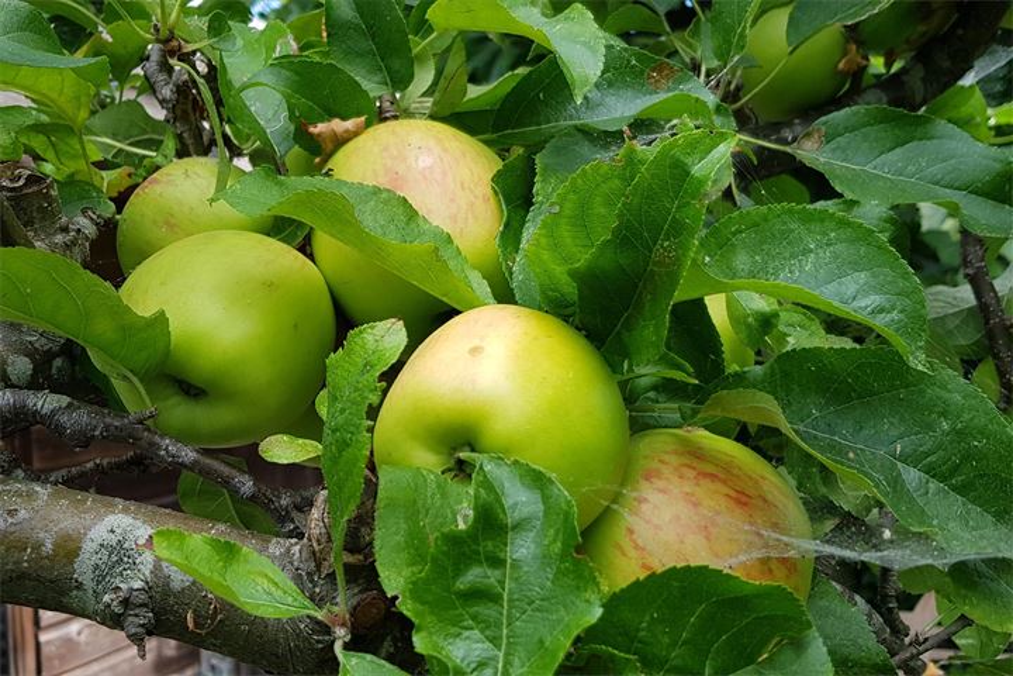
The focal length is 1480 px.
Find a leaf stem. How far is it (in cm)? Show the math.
Pixel: (214, 124)
Edges: (180, 61), (227, 185)
Size in the image = sqrt((227 - 180)**2 + (185 - 61)**2) = 133 px
Real size ~ 4.7 cm
Depth = focal length * real size / size in the image = 1480 * 4.7 / 133 = 52.3 cm
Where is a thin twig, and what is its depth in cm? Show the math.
Pixel: (932, 641)
Edges: (894, 662), (970, 618)
Size in the image = sqrt((970 - 894)**2 + (662 - 618)**2) = 88 px
Real size ~ 3.3 cm
Depth = focal length * real size / size in the image = 1480 * 3.3 / 88 = 55.5 cm
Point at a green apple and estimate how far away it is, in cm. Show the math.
Pixel: (508, 402)
Edges: (396, 382), (626, 427)
Size in the image = sqrt((626 - 396)**2 + (427 - 382)**2) = 234 px
Real size ~ 6.7 cm
Depth = focal length * real size / size in the image = 1480 * 6.7 / 234 = 42.4 cm
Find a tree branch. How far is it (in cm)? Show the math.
Pixel: (989, 313)
Edges: (967, 231), (1012, 404)
Size in the image = sqrt((1012 - 967)**2 + (404 - 231)**2) = 179 px
Real size ~ 7.8 cm
Depth = focal length * real size / size in the image = 1480 * 7.8 / 179 = 64.5 cm
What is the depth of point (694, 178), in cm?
41.7
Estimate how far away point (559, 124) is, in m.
0.537
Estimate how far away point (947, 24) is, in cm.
75.0
